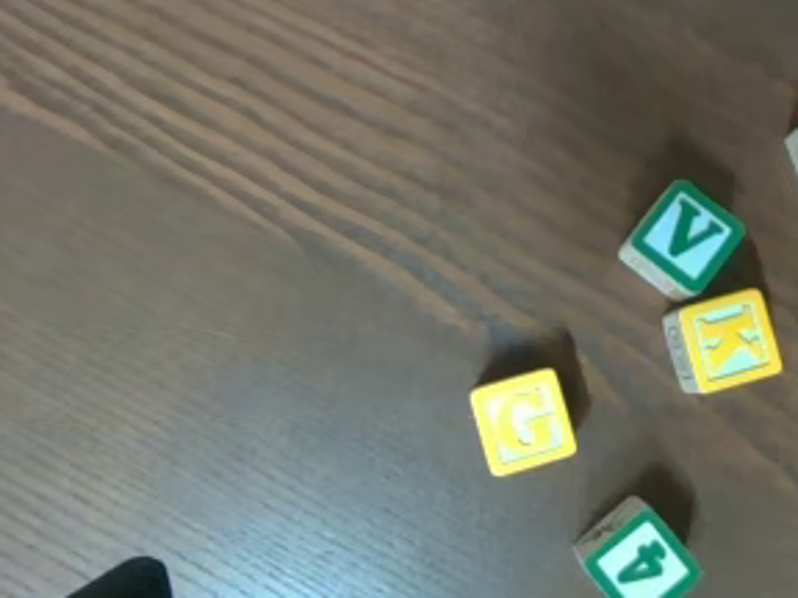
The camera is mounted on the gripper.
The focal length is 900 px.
> If the yellow-faced cube near (522, 422) is your reference, is the small green-lettered wooden cube near (633, 555) up or down in this image?
Down
> Would the robot find the yellow-faced cube near (522, 422) too wide for its fingers, which open to 1.9 in? True or false?
False
